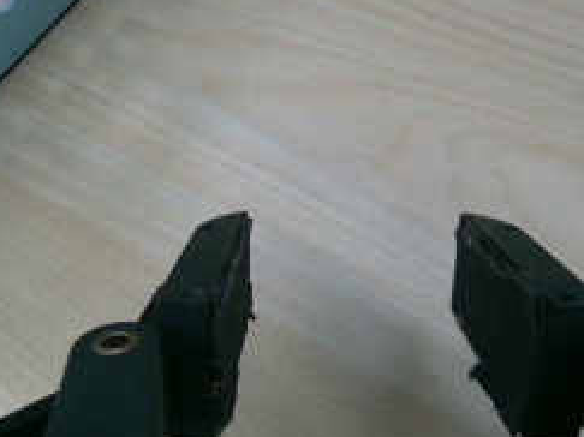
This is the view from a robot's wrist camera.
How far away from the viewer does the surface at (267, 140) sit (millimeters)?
150
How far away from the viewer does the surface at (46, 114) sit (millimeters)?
158
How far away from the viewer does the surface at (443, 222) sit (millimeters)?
137
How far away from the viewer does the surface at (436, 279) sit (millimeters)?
130
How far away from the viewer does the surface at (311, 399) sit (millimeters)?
119
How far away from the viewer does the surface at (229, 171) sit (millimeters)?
146
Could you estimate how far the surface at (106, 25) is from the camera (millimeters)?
172
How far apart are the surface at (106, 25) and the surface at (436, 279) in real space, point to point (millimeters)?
132
